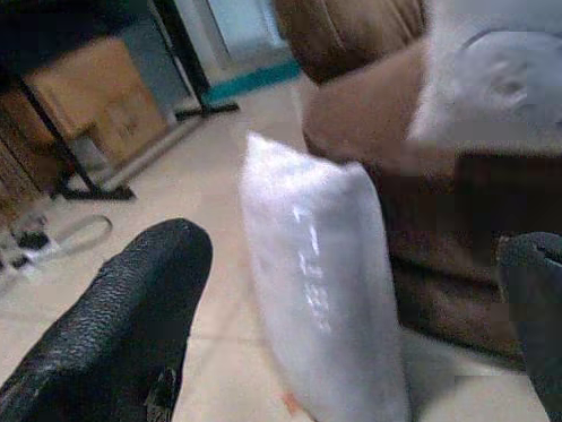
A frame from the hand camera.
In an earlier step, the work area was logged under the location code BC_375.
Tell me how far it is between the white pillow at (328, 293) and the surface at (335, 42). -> approx. 0.384 m
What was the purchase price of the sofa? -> The photo cannot show that.
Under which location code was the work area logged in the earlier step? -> The work area was logged under the location code BC_375.
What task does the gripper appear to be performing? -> Picking up a pillow from the floor.
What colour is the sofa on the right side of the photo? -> Brown.
